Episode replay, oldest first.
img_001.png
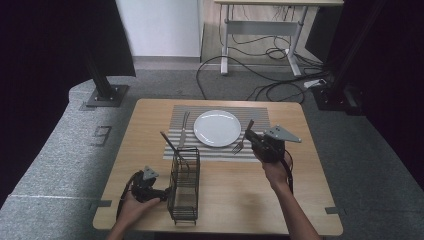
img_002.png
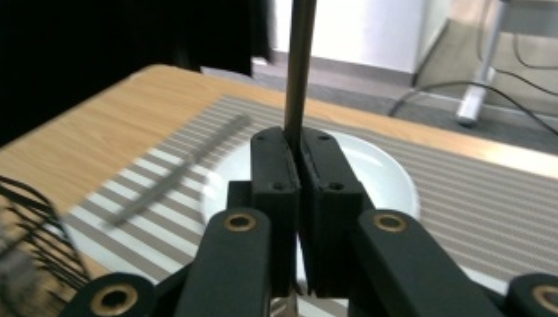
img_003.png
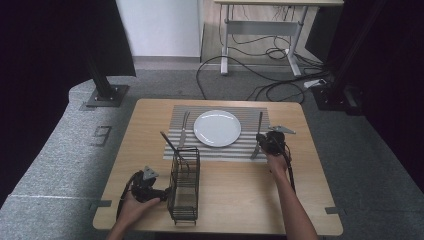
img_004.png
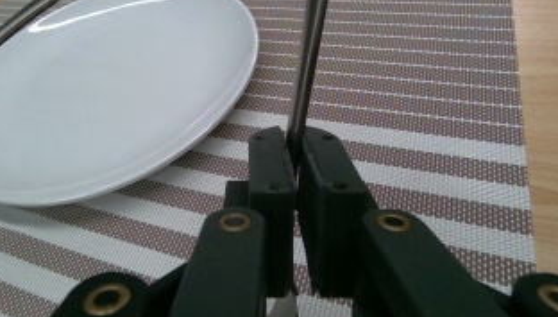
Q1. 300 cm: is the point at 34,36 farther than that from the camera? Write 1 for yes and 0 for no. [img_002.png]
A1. 0

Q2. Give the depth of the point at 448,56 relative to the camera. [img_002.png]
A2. Maybe 201.7 cm.

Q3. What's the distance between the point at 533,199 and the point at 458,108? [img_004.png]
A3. I get 5.5 cm.

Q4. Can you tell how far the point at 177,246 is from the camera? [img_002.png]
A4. Depth: 34.8 cm.

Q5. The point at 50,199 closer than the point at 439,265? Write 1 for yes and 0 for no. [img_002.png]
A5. 0

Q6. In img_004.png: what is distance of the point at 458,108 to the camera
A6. Its depth is about 19.6 cm.

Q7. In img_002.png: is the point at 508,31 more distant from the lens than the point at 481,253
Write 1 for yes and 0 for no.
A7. 1

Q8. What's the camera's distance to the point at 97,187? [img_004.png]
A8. Somewhere near 17.5 cm.

